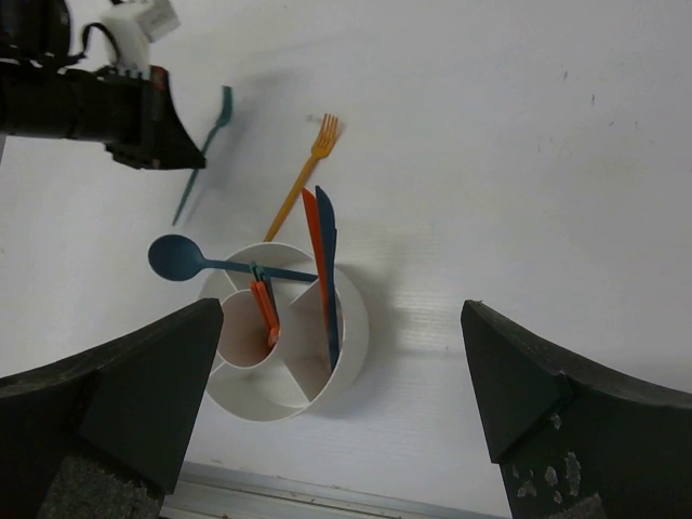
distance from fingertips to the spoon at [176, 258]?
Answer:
25.8 centimeters away.
